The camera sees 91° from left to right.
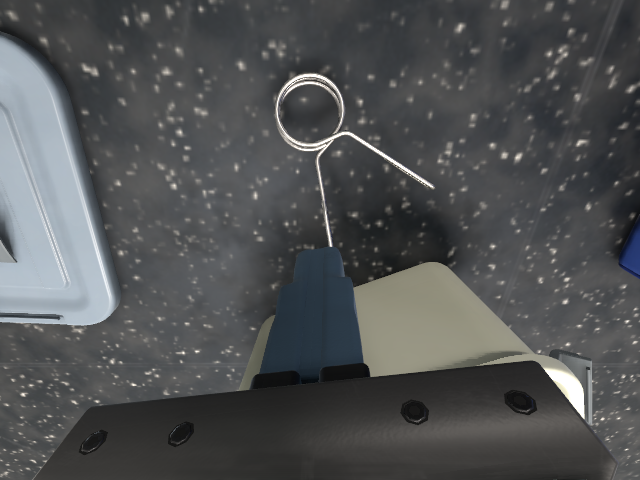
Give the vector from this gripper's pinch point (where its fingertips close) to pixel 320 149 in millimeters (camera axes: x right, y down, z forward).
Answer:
(-1, -95, 120)

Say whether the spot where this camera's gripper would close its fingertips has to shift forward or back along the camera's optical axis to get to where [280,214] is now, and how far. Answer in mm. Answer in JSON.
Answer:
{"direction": "forward", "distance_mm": 180}

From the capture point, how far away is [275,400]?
0.062 m

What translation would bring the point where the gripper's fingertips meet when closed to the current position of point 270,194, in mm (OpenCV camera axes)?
(-52, -63, 169)

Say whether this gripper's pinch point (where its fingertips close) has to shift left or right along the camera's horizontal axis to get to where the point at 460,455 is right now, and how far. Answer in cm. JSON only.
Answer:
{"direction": "right", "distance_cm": 2.0}

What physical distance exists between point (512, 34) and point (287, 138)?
209 mm

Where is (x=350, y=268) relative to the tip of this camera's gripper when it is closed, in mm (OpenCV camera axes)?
(34, 17, 213)

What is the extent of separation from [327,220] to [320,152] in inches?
2.37

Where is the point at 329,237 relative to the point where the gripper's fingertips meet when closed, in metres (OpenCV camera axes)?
(0.007, -0.019, 0.127)

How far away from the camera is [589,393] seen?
25.3cm

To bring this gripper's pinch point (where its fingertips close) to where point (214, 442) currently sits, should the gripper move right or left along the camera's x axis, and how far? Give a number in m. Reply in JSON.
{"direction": "left", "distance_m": 0.020}

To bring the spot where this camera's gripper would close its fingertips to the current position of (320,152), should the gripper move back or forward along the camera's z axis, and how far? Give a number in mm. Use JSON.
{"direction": "forward", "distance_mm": 123}

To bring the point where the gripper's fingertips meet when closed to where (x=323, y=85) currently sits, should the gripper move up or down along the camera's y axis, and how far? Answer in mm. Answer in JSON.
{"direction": "up", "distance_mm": 146}

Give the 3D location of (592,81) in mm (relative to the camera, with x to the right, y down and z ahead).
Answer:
(246, -143, 282)

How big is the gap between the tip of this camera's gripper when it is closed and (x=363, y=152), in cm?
18.8

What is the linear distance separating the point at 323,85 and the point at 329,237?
0.423ft

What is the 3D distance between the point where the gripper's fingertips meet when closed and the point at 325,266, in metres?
0.025

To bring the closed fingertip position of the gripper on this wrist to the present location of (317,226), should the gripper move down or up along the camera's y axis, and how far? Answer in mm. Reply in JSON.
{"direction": "up", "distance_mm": 31}

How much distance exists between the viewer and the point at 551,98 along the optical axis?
28.8 centimetres

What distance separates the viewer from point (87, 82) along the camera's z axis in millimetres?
271
